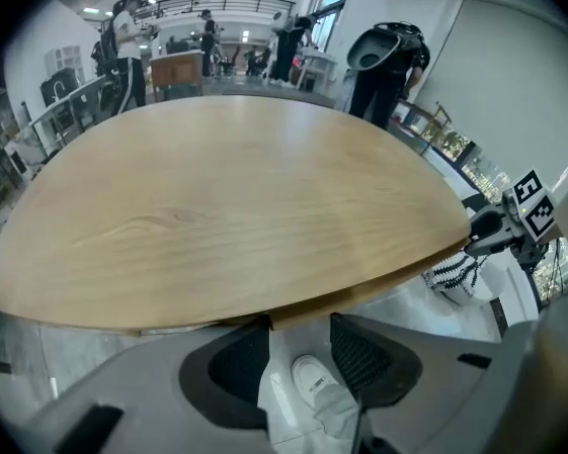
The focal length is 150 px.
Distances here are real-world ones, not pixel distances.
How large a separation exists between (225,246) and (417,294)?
34.67 inches

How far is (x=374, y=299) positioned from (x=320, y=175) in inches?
23.36

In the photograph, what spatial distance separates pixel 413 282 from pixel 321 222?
2.736ft

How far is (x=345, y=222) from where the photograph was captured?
0.10 metres

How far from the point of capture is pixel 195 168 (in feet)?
0.38

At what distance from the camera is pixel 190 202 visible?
9.4 cm

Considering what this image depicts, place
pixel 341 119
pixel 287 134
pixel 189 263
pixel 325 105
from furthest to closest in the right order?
pixel 325 105
pixel 341 119
pixel 287 134
pixel 189 263

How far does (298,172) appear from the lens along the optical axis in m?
0.13

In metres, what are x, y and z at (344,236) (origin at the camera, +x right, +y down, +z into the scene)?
(0.040, 0.006, 0.096)

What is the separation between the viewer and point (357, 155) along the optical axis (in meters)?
0.19

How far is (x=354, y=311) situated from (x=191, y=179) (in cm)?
59.5

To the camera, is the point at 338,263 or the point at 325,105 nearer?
the point at 338,263

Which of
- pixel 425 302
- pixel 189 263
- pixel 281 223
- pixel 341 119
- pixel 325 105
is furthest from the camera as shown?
pixel 325 105

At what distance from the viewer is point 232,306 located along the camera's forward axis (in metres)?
0.06

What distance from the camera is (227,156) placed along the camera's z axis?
13.2 cm

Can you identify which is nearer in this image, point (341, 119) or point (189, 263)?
point (189, 263)

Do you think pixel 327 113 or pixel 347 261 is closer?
pixel 347 261

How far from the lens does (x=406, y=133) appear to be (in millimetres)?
1249

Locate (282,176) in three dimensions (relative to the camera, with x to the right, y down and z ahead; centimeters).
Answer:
(-0.1, -4.2, 12.4)

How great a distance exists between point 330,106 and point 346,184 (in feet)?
8.81

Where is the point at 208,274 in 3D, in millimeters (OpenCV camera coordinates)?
(-38, 23, 70)

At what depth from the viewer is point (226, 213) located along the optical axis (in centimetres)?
9.3

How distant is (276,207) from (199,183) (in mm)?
61
